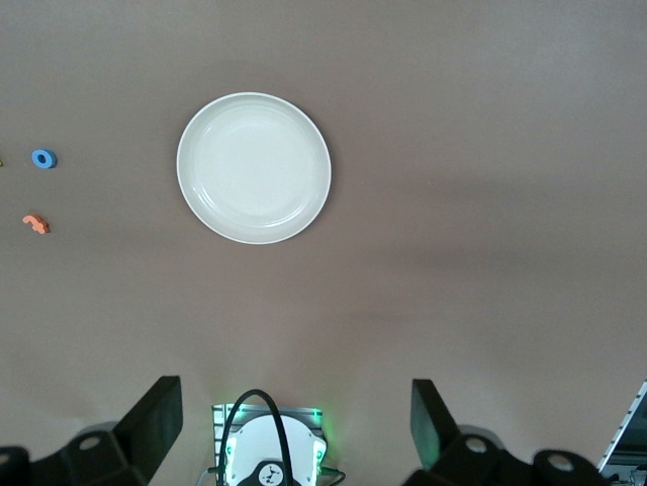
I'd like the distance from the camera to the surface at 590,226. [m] 0.572 meters
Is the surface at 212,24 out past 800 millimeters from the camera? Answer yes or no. no
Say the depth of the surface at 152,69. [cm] 47.7 centimeters
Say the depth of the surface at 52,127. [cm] 50.1 centimeters
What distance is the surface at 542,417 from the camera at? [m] 0.725 meters
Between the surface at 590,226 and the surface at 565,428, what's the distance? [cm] 41.8 centimeters
